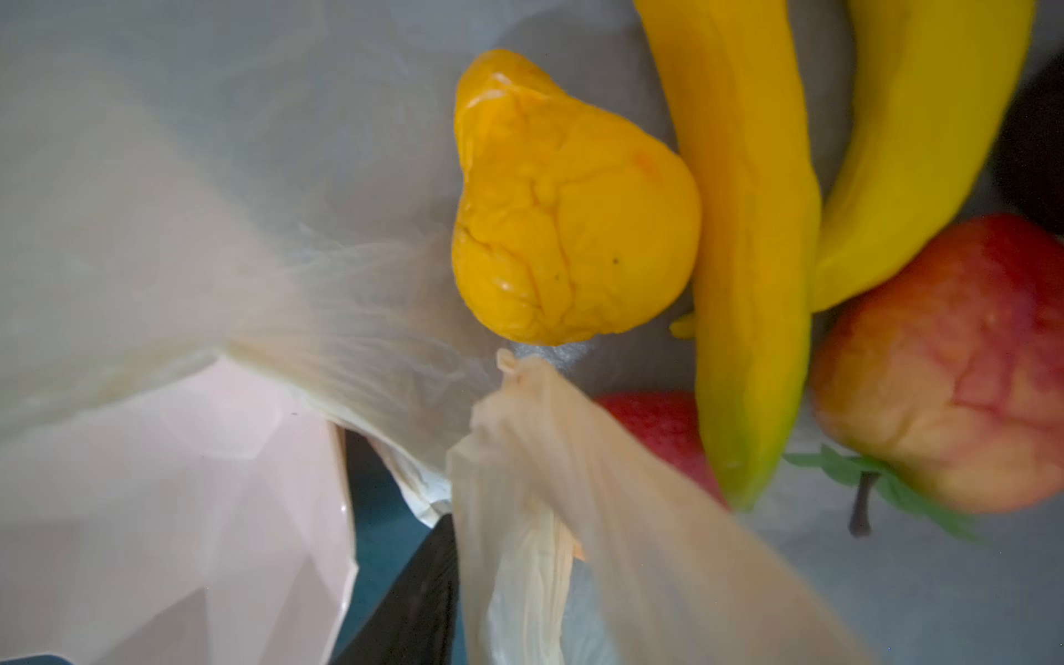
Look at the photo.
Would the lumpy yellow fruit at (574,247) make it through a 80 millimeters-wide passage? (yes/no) yes
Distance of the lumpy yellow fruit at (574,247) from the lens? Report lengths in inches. 3.3
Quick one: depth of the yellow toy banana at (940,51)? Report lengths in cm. 8.4
